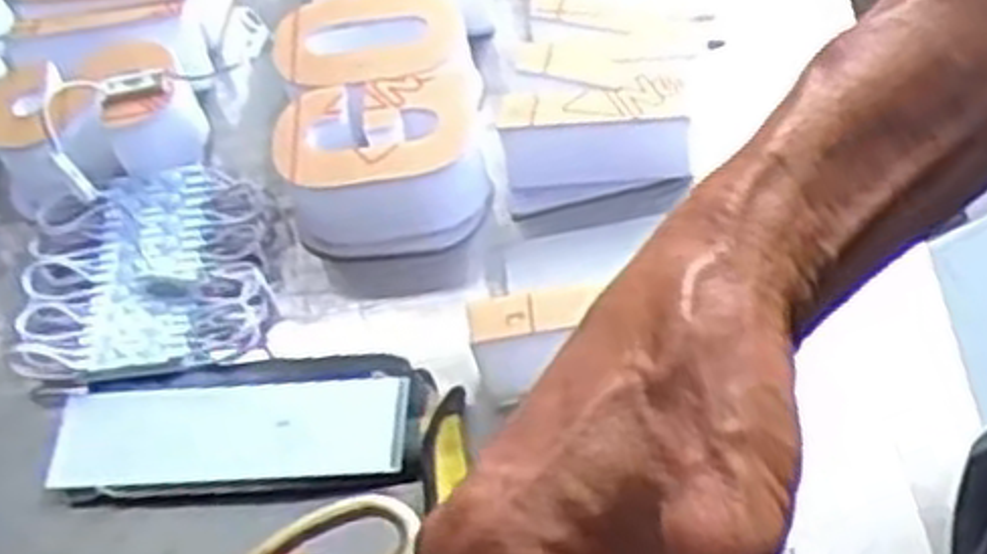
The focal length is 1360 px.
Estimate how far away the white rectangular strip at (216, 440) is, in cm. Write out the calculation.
Opposite edges: (55, 441), (425, 421)
Real size: about 14.6 cm
Size in the image = sqrt((425 - 55)^2 + (441 - 421)^2) = 371 px
Distance = focal length * real size / size in the image = 1360 * 14.6 / 371 = 53.5 cm
